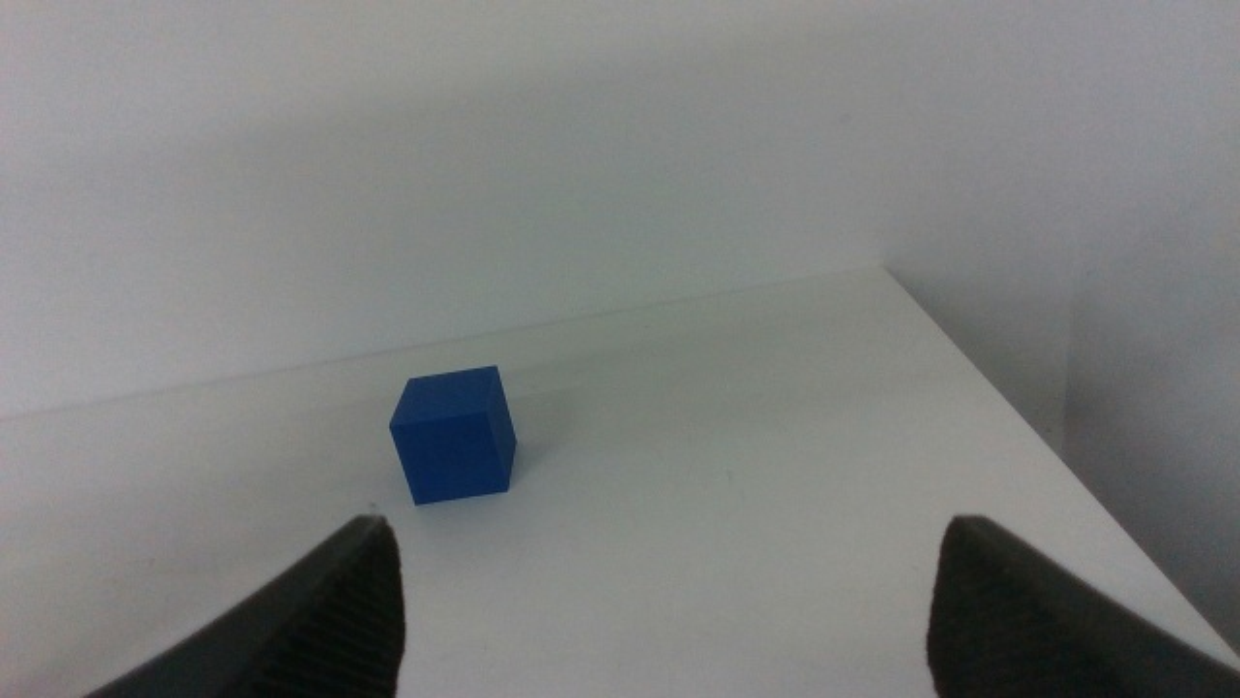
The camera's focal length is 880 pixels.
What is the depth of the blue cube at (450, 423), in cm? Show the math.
Real size ≈ 6.6 cm
Edges: (443, 375), (463, 498)
Size in the image = √((463 − 443)² + (498 − 375)²) = 125 px
Depth = focal length × real size / size in the image = 880 × 6.6 / 125 = 46.5 cm
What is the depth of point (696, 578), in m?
0.391
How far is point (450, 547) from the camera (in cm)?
43.0
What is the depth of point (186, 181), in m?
0.608
